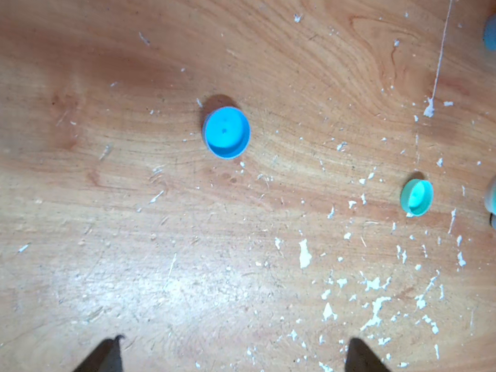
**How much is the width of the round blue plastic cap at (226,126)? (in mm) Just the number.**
27

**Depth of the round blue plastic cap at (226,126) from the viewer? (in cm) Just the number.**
17.5

